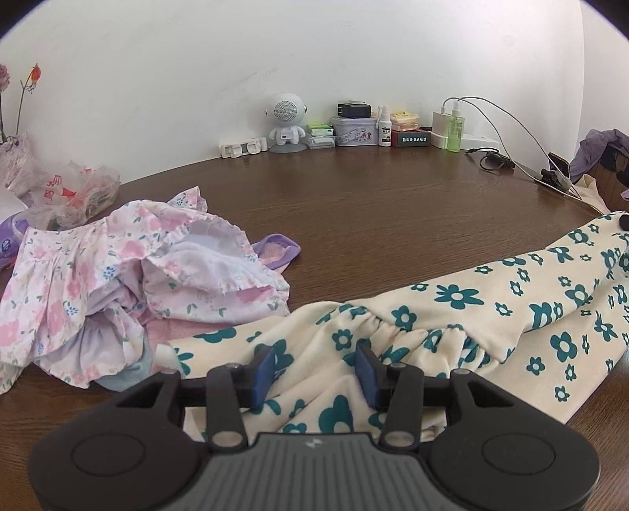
Q1. How far would I have to move to get from the spot at (291, 149) to the plastic bag at pixel (71, 193) in a straight line? I need it in m.
A1. 0.494

Q2. Is distance camera to the robot-shaped speaker at pixel (287, 126) smaller than 0.74m? Yes or no?
A2. yes

Q3. Distance of the brown table at pixel (374, 220) from the lens? I need it in m.
A3. 0.320

Q4. What's the distance to the plastic bag at pixel (71, 193) from the camera position? I need it in m.
A4. 0.433

Q5. how far away is the brown table at pixel (374, 220) from the spot at (309, 78)
I need it in m.
A5. 0.461

Q6. Is the spot at (500, 384) more remote from the camera than the spot at (348, 266)? Yes or no?
A6. no

Q7. What is the direct line distance between the spot at (392, 131) and the robot-shaped speaker at pixel (287, 126)? I need it in m.
A7. 0.237

Q8. what depth is the spot at (291, 149) at
I need it in m.
A8. 0.575

